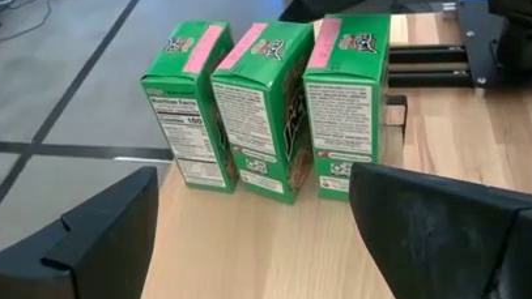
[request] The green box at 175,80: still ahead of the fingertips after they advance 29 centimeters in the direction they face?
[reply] no
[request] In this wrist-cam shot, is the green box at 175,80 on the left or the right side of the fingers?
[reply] left
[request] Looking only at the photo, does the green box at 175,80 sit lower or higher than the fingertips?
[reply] higher
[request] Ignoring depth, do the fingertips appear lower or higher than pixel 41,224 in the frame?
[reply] higher
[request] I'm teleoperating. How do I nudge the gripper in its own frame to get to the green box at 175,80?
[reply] left: 3.5 centimeters, down: 2.0 centimeters, forward: 17.0 centimeters
